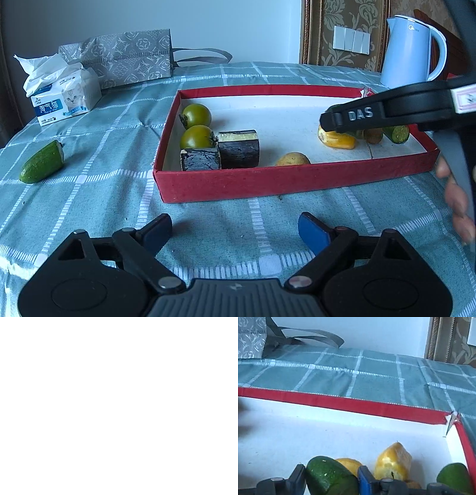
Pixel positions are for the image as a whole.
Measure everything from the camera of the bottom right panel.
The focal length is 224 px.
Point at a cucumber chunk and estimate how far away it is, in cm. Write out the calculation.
Location: (332, 484)
Edges: (309, 491), (352, 473)
Span in the image = sqrt((352 - 309)^2 + (491 - 473)^2) = 47 px
Actual span: about 2.7 cm
Distance = focal length * actual span / span in the image = 224 * 2.7 / 47 = 12.9 cm
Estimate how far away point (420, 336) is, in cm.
64.3
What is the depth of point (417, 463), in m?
0.227
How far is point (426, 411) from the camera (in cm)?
26.1
